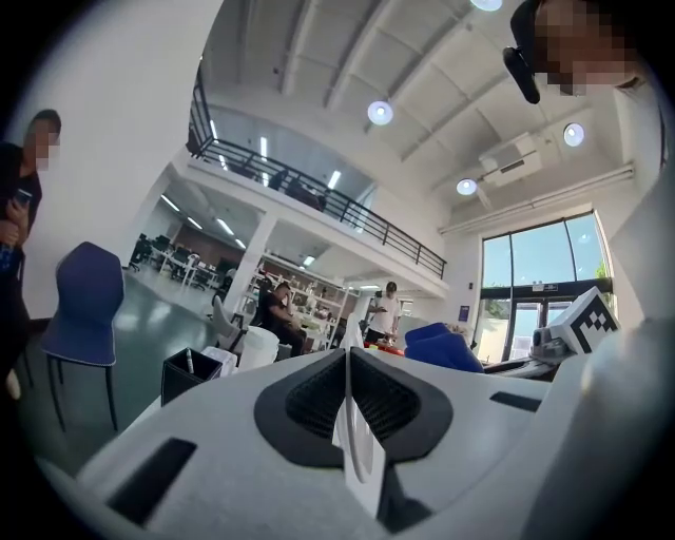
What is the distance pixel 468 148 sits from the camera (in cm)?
313.7

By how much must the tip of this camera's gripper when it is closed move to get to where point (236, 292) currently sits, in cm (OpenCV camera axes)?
(-190.2, 35.4, 241.3)

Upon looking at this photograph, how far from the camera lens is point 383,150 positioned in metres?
4.40

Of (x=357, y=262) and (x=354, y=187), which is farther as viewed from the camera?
(x=354, y=187)

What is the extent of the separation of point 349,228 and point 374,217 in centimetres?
127.9

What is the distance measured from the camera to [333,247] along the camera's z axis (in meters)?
3.74

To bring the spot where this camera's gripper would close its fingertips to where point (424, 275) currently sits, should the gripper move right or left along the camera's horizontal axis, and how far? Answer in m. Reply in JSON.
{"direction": "right", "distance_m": 2.279}

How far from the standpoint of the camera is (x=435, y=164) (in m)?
4.10

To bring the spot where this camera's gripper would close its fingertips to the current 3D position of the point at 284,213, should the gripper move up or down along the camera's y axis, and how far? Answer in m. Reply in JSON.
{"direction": "up", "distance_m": 1.199}

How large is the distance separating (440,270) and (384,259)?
8.577 ft

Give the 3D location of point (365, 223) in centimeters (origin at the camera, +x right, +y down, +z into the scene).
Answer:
(58.9, -124.6, 413.2)

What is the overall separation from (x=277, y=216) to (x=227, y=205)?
210.2 centimetres

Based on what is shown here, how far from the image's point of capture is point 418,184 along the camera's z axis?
4.90 meters

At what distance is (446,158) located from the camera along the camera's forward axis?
12.380 feet

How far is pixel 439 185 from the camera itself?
15.045 feet

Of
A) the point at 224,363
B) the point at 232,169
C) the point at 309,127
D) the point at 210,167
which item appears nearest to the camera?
the point at 224,363

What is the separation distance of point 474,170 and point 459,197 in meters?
1.31

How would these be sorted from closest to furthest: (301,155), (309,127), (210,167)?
(210,167), (309,127), (301,155)

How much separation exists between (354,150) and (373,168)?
783 mm

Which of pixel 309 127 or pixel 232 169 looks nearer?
pixel 232 169

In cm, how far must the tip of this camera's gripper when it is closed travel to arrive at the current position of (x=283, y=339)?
210.6

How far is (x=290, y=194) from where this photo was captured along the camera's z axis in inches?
140.62

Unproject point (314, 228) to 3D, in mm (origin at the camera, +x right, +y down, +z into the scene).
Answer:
(-598, -873, 3266)

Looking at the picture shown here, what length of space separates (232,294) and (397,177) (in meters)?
5.46

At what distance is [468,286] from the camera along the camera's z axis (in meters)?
4.01

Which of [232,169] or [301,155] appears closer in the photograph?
[232,169]

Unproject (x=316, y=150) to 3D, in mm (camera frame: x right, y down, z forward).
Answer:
(-884, -4014, 4590)
